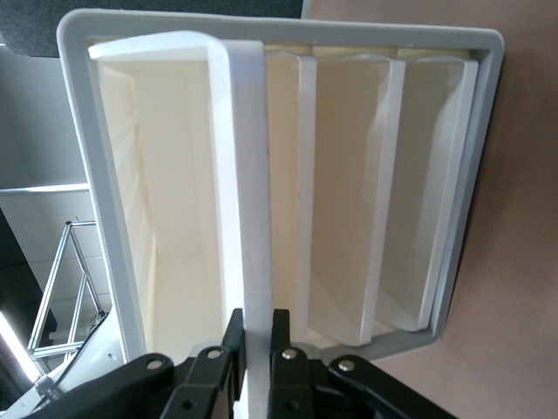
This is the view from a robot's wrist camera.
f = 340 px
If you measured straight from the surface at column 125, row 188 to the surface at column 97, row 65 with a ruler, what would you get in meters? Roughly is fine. 0.08 m
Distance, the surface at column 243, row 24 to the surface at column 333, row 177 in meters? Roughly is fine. 0.15 m
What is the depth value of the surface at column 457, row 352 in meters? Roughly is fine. 0.32 m
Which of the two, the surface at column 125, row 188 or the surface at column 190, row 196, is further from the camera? The surface at column 190, row 196
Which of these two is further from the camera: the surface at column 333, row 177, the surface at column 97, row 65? The surface at column 333, row 177
